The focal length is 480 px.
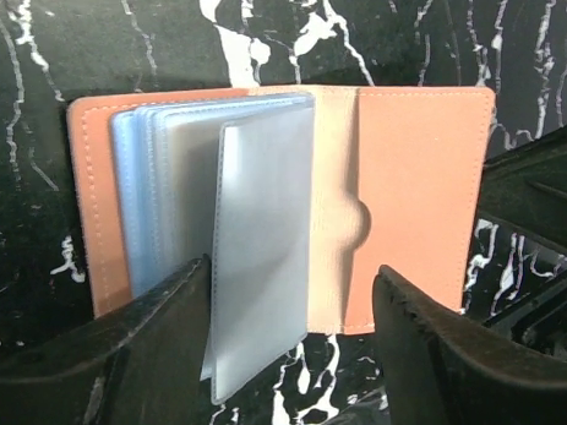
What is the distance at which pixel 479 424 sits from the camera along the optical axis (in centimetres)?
6.2

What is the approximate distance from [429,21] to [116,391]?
0.190m

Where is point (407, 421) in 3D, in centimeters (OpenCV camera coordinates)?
(2.7, 4.5, 10.2)

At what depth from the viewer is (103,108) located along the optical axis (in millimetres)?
132

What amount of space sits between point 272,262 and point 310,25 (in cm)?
8.6

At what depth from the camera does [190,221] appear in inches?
5.77

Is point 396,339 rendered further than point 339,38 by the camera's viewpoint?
No

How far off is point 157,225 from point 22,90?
5.1 centimetres

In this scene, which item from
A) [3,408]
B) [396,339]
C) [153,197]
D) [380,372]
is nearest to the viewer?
[3,408]

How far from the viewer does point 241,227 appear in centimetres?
14.9

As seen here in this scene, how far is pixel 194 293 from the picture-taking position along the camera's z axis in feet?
0.419

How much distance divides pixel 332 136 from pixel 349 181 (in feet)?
0.061

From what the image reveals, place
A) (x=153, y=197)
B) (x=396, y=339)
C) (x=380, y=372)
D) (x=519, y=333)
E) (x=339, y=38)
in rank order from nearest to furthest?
(x=396, y=339)
(x=153, y=197)
(x=339, y=38)
(x=380, y=372)
(x=519, y=333)

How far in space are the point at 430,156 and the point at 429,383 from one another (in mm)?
117

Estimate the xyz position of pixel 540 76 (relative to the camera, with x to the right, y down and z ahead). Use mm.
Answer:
(143, -76, 262)

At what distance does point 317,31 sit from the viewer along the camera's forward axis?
0.174 meters

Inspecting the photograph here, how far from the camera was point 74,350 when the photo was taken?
0.263 ft

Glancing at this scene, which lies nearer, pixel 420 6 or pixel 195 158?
pixel 195 158

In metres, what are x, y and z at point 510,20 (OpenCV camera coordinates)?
(0.112, -0.095, 0.232)

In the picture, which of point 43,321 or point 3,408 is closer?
point 3,408

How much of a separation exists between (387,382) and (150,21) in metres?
0.122

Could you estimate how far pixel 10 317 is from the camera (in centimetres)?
14.5

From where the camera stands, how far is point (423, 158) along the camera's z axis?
0.184 meters
